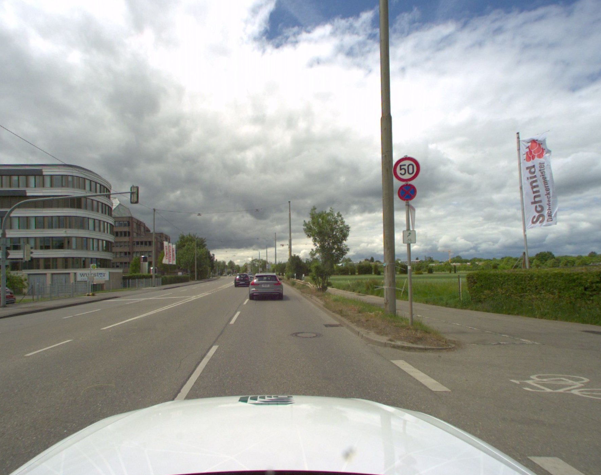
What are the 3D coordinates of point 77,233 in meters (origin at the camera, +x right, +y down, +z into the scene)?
(-37.95, -0.72, 51.99)

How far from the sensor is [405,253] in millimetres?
8783

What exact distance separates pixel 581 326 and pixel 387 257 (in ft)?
22.2

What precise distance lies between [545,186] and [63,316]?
21.3 meters

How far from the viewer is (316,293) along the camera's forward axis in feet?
63.4

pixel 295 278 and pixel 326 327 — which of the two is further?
pixel 295 278

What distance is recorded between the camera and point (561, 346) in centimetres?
770

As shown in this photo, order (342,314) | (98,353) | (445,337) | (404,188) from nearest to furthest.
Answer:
(98,353)
(404,188)
(445,337)
(342,314)

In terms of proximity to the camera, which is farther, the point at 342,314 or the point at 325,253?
the point at 325,253

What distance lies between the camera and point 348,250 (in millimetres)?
20884

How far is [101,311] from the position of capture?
1379 cm

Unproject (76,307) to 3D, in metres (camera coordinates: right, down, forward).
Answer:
(-13.08, 3.95, 17.50)

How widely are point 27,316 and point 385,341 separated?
1503cm

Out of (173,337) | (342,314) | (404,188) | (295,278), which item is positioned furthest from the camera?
(295,278)

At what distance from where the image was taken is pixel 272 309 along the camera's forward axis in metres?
13.2

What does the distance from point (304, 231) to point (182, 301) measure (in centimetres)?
814

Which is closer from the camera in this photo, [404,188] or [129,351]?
[129,351]

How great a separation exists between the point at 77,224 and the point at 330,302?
182 ft

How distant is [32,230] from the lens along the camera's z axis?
50309mm

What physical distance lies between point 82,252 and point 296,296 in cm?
4939

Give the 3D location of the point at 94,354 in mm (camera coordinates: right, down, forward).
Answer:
(-3949, 2204, 5706)

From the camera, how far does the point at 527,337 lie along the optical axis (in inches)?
350

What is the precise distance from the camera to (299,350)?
635 centimetres
